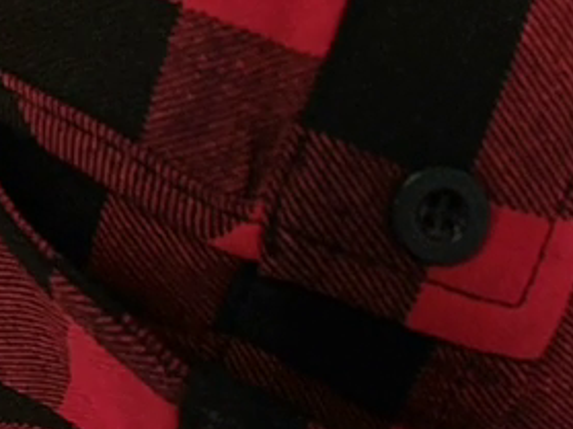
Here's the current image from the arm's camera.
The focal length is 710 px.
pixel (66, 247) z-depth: 0.10m
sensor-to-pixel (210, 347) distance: 0.10m
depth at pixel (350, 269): 0.09m
